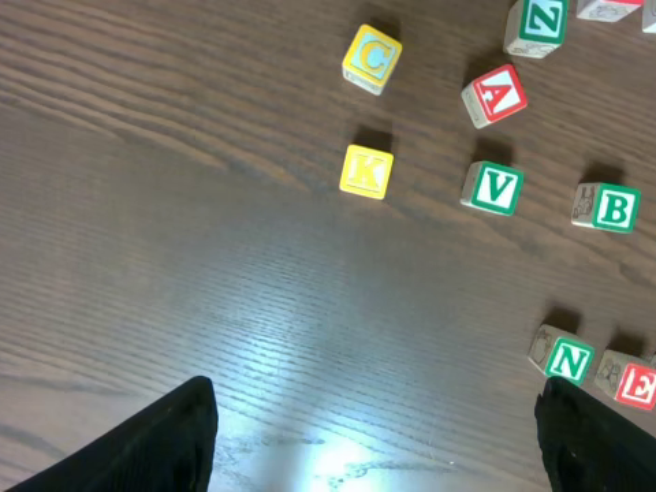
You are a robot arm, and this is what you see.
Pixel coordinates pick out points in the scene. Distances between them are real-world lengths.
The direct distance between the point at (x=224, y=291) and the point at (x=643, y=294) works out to 316 mm.
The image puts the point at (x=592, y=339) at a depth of 322 mm.
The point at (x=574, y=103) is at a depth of 302 mm.
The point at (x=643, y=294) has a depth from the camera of 316 mm.
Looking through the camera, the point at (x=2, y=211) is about 335 mm away.
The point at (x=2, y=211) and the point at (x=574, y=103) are 414 mm apart.
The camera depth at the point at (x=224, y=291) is 333 mm.
